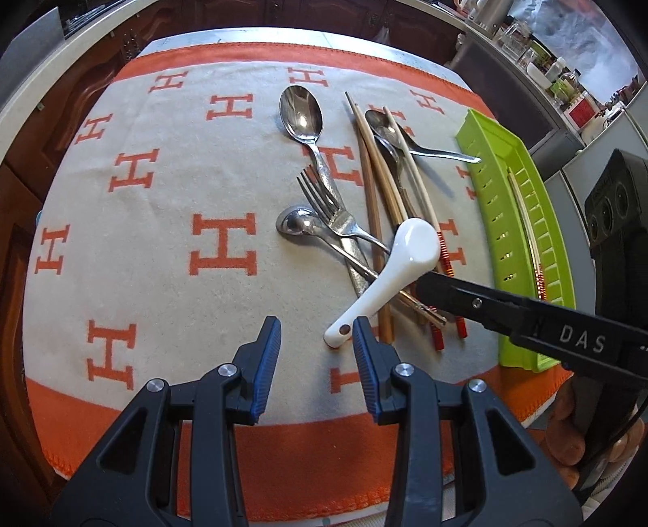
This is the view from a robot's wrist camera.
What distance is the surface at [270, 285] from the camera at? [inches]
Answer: 6.1
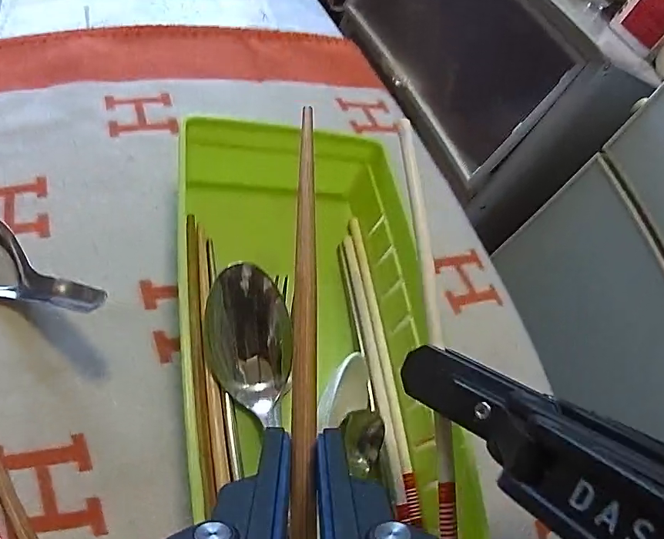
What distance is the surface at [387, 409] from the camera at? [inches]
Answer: 8.8
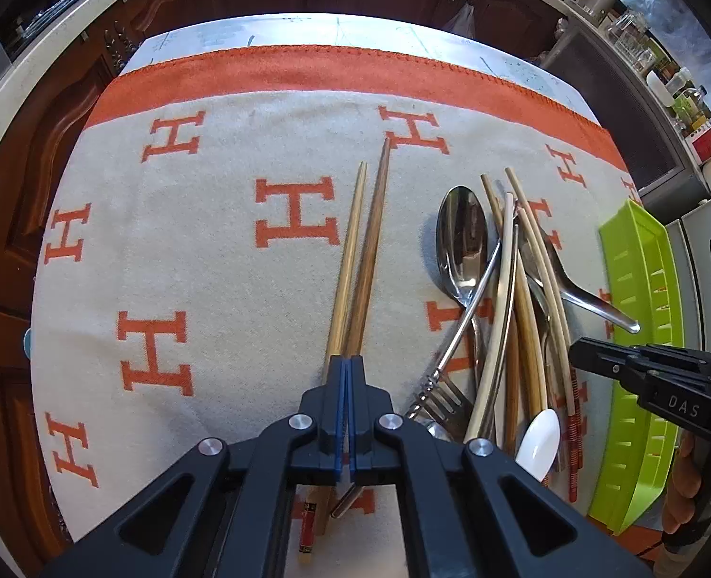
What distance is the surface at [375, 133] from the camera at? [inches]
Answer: 7.1
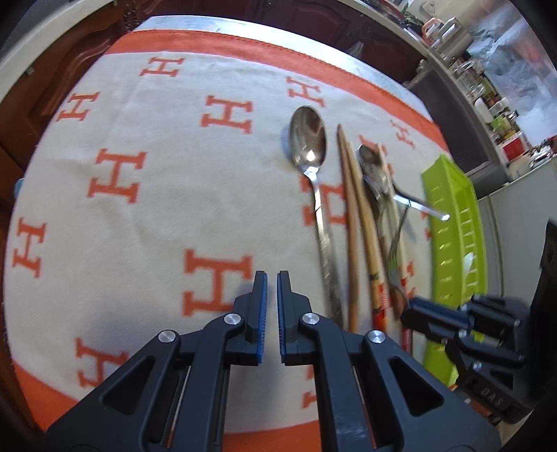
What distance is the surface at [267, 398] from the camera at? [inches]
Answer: 4.5
